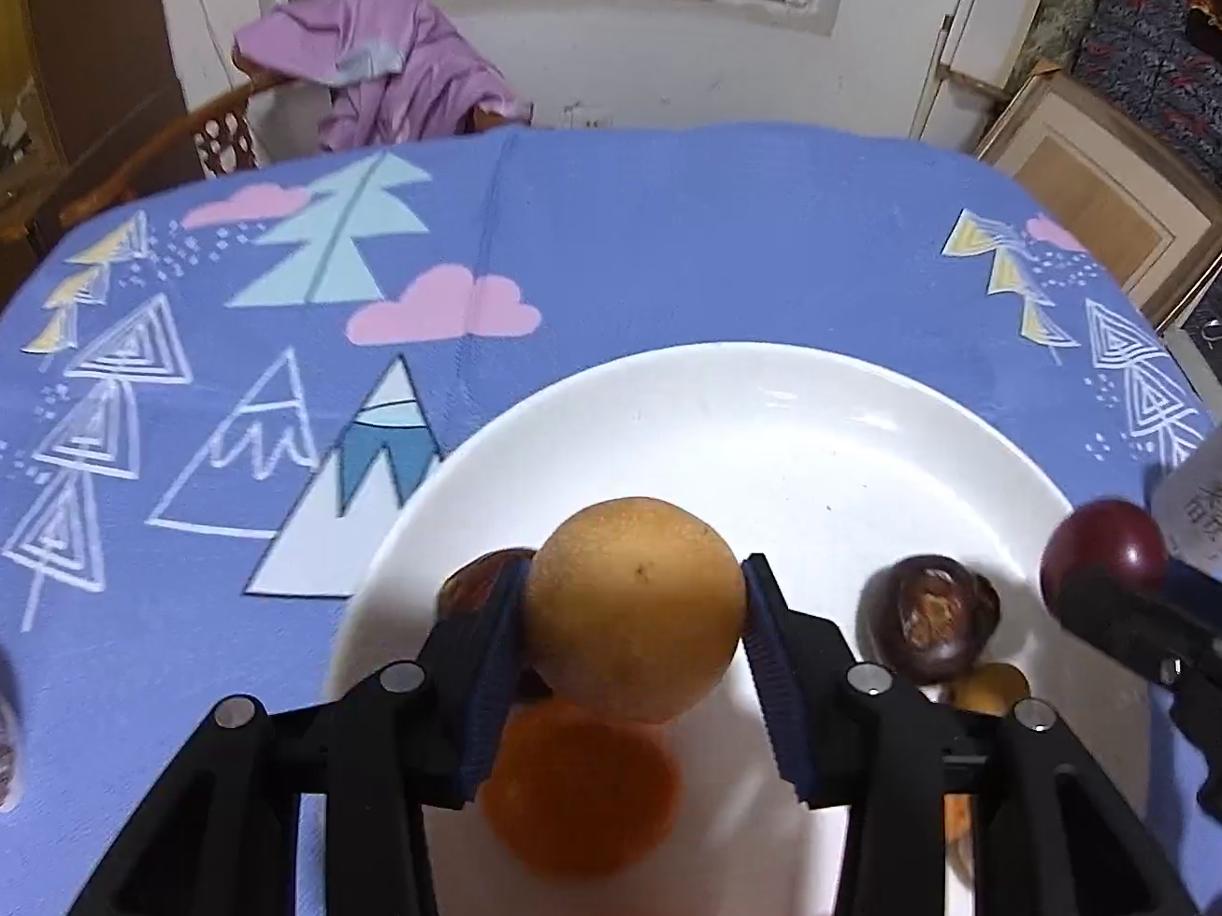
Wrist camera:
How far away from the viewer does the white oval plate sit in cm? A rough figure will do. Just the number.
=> 20
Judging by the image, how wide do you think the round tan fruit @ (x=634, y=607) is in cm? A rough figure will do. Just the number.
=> 4
